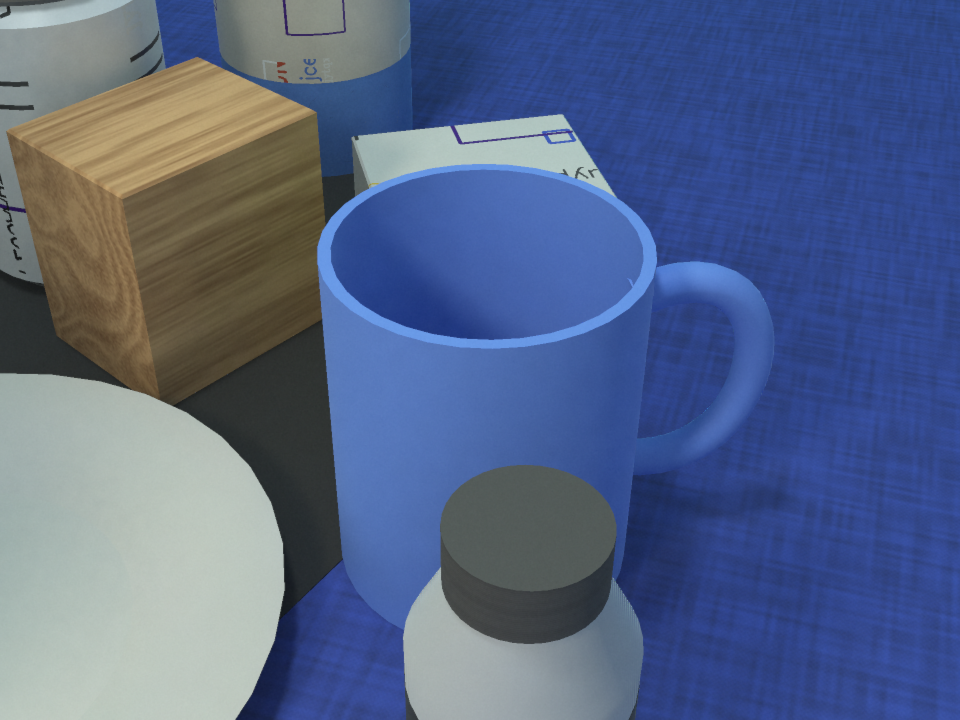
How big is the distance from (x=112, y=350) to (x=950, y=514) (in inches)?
9.91

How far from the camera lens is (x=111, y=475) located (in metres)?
0.346

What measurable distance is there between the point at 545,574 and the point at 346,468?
0.346 ft

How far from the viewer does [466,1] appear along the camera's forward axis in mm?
642

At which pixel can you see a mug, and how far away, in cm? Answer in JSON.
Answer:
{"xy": [501, 392], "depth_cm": 26.1}

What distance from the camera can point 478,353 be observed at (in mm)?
255

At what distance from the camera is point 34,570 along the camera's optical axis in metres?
0.325

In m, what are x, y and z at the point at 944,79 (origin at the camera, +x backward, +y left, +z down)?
(-0.574, -0.213, -0.129)

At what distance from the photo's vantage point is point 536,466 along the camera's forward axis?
225mm

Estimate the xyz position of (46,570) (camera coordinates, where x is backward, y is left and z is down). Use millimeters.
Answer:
(-325, 113, 55)

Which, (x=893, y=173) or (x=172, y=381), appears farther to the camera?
(x=893, y=173)

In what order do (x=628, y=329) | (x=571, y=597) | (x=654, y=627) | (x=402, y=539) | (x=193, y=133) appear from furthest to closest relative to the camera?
(x=193, y=133), (x=654, y=627), (x=402, y=539), (x=628, y=329), (x=571, y=597)

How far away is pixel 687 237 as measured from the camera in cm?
46.5

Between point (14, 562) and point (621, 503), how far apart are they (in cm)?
15.9

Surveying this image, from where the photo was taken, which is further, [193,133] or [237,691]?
[193,133]

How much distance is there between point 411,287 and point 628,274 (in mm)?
60

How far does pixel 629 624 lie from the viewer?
0.226 m

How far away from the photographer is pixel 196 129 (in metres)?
0.366
